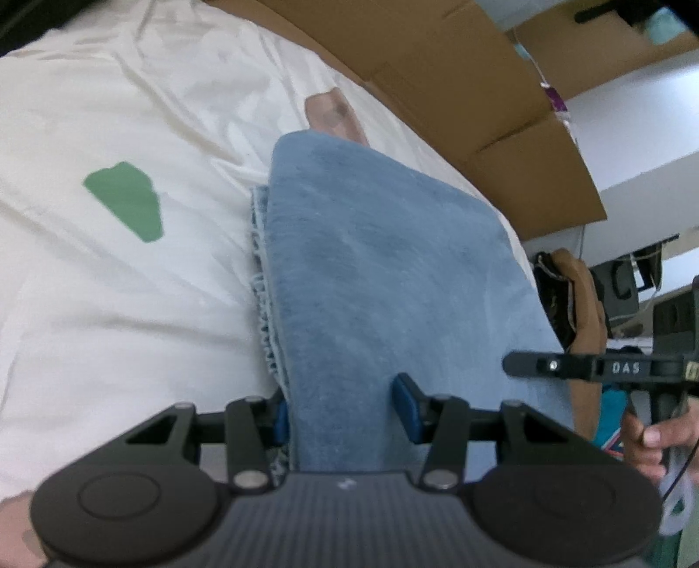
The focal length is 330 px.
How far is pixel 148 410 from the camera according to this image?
11.3cm

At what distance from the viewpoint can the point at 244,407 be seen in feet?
0.29

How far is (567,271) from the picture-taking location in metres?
0.45

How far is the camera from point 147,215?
0.14m

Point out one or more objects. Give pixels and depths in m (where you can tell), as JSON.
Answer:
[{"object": "frayed hem", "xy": [264, 306]}, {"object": "blue denim garment", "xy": [393, 280]}, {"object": "cardboard", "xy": [459, 88], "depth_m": 0.374}]

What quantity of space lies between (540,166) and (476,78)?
176 millimetres

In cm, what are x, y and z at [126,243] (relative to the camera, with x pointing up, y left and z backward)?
(2.6, 10.9, -12.6)

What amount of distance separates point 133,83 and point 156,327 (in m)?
0.16

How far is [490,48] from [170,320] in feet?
1.59

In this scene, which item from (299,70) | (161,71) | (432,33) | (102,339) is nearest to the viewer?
(102,339)

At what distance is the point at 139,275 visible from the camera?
0.13m

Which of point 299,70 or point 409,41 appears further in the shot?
point 409,41

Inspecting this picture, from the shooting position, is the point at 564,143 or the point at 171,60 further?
the point at 564,143

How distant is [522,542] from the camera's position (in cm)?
3.5

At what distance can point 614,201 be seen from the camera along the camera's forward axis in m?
0.44

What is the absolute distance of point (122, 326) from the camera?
0.12 meters

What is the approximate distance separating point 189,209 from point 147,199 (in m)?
0.03

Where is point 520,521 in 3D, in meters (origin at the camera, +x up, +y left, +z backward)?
(-0.040, -0.030, -0.040)
